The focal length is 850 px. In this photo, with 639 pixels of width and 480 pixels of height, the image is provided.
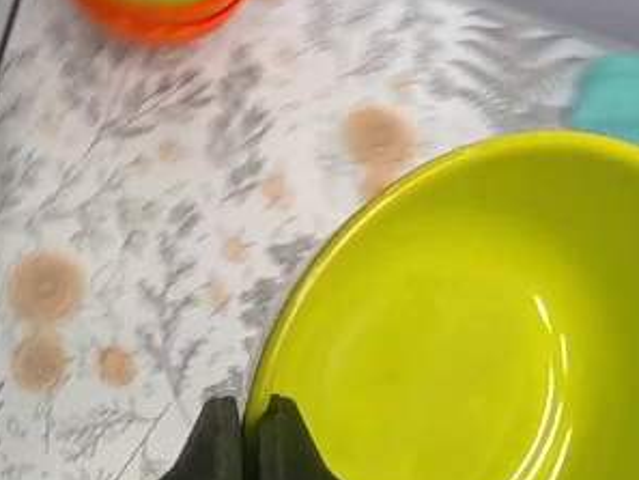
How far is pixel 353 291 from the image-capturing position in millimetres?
174

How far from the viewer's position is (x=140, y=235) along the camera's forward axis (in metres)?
0.47

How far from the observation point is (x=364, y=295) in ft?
0.58

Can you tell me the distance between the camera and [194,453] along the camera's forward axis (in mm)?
112

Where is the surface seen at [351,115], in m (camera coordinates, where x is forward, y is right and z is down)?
(0.533, 0.019, -0.076)

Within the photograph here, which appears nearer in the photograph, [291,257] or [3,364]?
[3,364]

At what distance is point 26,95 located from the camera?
477 millimetres

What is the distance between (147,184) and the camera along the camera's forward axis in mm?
478

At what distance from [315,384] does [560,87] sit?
0.47 metres

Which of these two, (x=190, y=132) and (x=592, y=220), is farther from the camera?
(x=190, y=132)

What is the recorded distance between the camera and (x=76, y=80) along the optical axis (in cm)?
48.9

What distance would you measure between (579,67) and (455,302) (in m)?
0.46

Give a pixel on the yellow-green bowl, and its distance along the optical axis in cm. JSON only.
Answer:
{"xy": [521, 354], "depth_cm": 18.9}

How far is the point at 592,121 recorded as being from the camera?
22.65 inches

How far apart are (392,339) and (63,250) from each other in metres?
0.31

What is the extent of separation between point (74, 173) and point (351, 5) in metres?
0.22

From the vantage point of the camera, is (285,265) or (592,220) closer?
(592,220)

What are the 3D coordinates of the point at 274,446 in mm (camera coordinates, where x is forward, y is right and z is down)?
(114, -6, 28)
